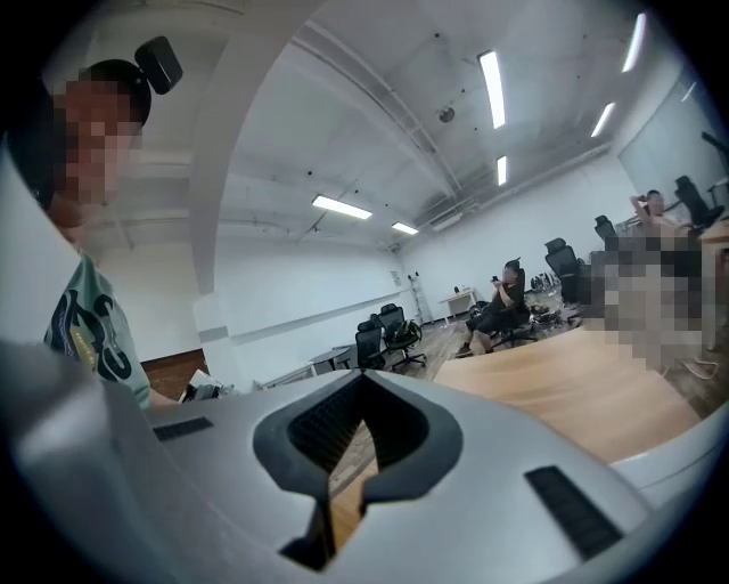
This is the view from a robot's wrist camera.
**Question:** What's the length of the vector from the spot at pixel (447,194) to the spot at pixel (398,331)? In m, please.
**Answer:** 3.83 m

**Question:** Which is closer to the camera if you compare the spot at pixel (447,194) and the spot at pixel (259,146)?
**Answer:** The spot at pixel (259,146)

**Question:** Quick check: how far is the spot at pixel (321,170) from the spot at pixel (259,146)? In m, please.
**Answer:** 1.03 m

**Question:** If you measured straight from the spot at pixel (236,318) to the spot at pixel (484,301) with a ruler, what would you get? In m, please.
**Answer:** 5.89 m

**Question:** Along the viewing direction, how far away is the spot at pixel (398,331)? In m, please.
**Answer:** 2.95 m

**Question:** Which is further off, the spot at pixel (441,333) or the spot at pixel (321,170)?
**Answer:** The spot at pixel (441,333)

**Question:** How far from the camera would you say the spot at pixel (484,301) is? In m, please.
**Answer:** 4.41 m

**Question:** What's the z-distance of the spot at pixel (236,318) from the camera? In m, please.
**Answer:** 2.28 m

